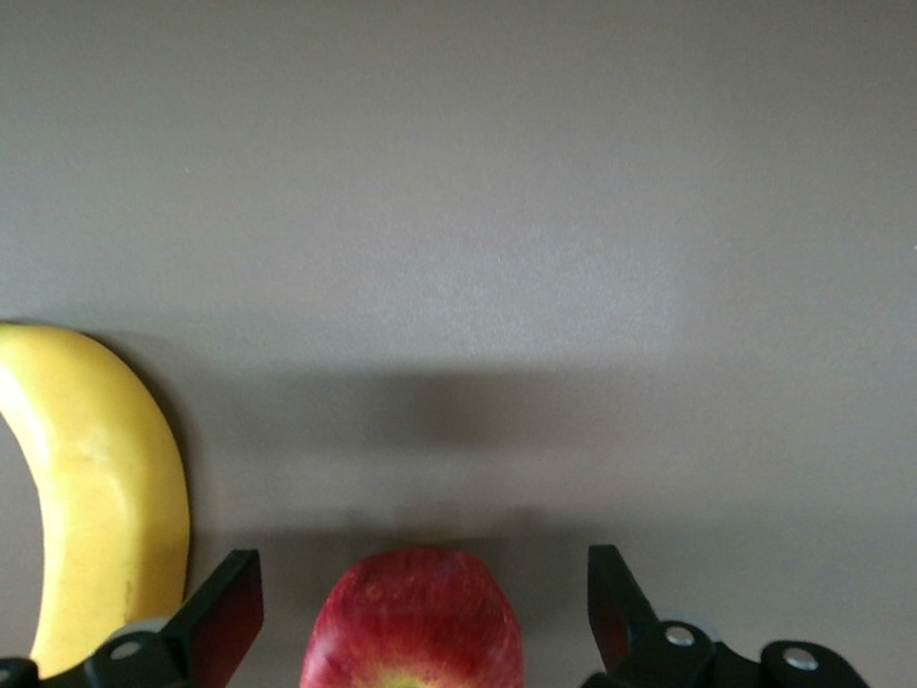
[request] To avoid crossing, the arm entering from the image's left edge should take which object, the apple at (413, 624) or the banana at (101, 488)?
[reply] The banana
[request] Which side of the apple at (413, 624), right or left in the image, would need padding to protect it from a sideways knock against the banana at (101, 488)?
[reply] Left
